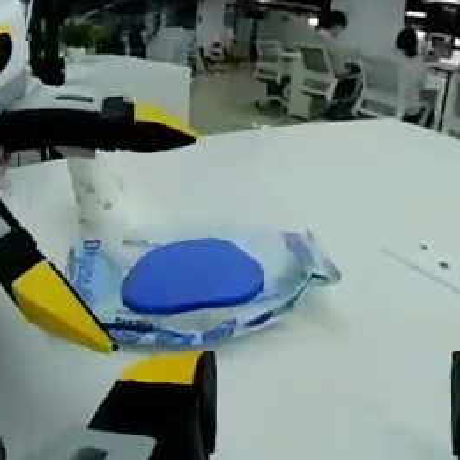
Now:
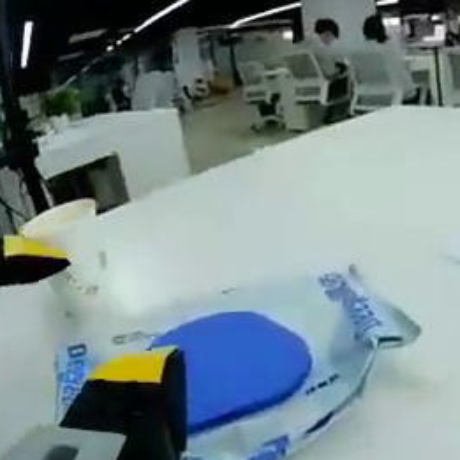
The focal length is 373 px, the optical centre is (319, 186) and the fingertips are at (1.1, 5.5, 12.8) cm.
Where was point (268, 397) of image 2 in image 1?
[230, 298]
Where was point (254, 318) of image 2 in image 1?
[230, 245]
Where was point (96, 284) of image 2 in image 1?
[110, 201]
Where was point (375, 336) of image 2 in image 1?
[310, 271]
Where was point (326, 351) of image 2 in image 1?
[275, 278]
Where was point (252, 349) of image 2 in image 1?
[225, 265]
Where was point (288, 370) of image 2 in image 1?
[246, 282]
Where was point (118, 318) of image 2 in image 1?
[129, 227]
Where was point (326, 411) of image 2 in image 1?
[264, 311]
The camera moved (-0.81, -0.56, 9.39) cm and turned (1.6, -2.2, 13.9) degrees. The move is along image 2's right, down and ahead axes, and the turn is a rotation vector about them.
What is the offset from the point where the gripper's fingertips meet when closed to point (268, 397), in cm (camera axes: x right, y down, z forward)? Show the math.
In image 1: (230, 298)
Lens distortion: too large to triangulate
Depth ≈ 16.1 cm
Right of the camera ≈ -2.5 cm
Down from the camera ≈ 10.4 cm
Offset = (right, down, depth) - fingertips = (-2.5, 10.4, 16.1) - (1.1, 5.5, 12.8) = (-3.6, 4.9, 3.3) cm
Between the fingers? no
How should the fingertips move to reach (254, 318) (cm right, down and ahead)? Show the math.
In image 1: (230, 245)
Lens distortion: too large to triangulate
Depth ≈ 21.7 cm
Right of the camera ≈ -4.0 cm
Down from the camera ≈ 8.1 cm
Offset = (right, down, depth) - fingertips = (-4.0, 8.1, 21.7) - (1.1, 5.5, 12.8) = (-5.1, 2.6, 8.9) cm
Between the fingers? no
